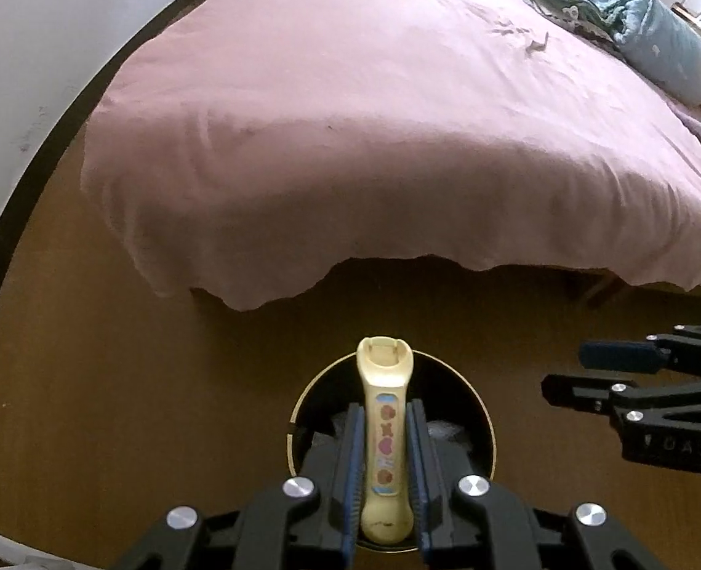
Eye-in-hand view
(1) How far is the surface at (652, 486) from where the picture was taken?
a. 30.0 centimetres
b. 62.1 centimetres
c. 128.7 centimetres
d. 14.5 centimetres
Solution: b.
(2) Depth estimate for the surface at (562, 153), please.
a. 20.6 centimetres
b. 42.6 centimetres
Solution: b.
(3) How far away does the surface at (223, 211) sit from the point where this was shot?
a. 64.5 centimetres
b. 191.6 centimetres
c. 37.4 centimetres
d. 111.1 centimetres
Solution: c.
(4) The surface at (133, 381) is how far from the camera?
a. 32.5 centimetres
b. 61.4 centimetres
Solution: b.
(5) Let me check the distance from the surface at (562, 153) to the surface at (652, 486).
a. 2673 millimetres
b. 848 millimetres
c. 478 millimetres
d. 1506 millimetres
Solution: b.
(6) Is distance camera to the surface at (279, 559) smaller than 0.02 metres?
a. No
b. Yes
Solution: a.
